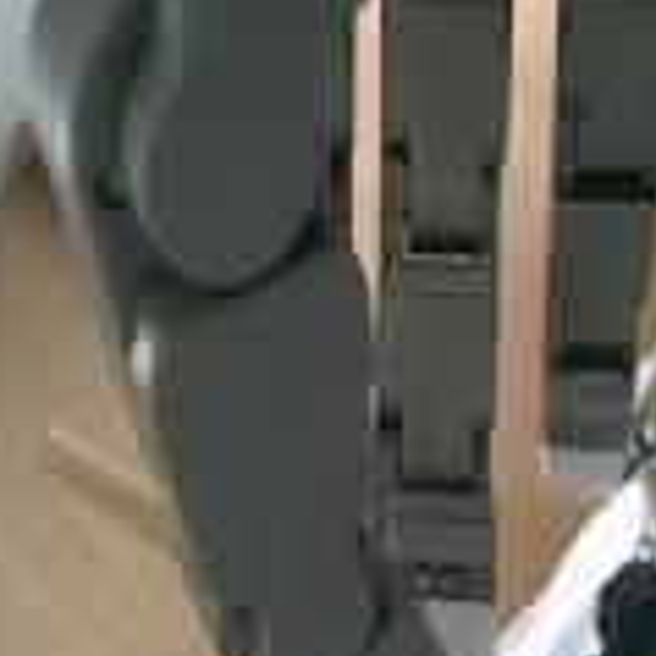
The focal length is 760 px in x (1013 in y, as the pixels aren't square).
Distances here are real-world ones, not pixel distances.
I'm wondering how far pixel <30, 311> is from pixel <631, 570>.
2.3 m
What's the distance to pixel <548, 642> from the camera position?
1.0 m
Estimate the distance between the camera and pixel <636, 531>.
1.0 m
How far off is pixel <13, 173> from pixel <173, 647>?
1.4 m
